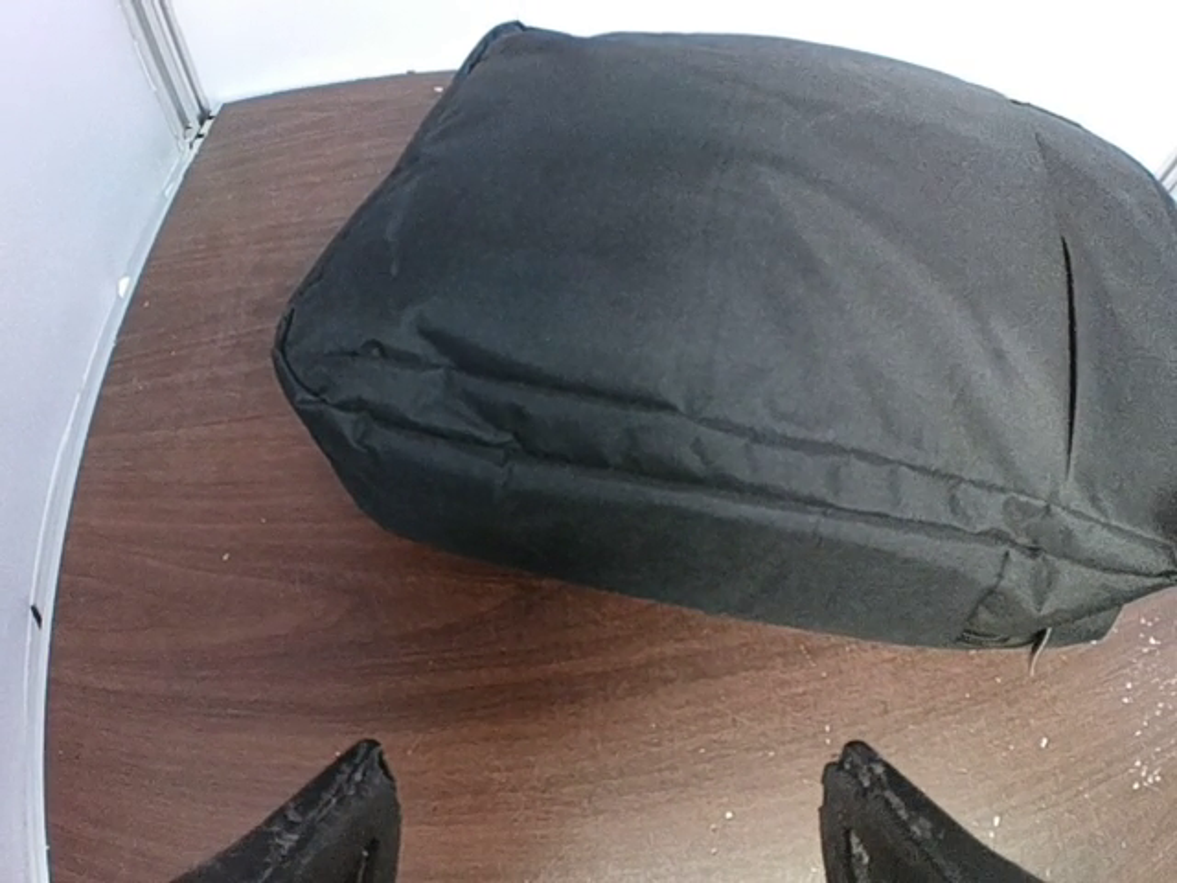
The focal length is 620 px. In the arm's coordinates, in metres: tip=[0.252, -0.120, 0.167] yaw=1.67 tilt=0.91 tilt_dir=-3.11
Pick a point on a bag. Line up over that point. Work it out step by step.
Bag: pixel (765, 330)
Going straight down, the gripper lands at: (572, 769)
Error right in the picture ≈ 0.048 m
Error up in the picture ≈ 0.121 m
Picture right, in the arm's axes = (cos(yaw), sin(yaw)) = (cos(1.67), sin(1.67)) = (-0.099, 0.995)
Picture up, in the arm's axes = (-sin(yaw), cos(yaw)) = (-0.995, -0.099)
Move = error right × picture right + error up × picture up = 0.048 × (-0.099, 0.995) + 0.121 × (-0.995, -0.099) = (-0.125, 0.036) m
Goal = tip + move = (0.252, -0.120) + (-0.125, 0.036) = (0.127, -0.084) m
Length of the move = √((-0.125)² + 0.036²) = 0.130 m
Lined up before the move (within 0.02 m)? 0.130 ≥ 0.02, so no
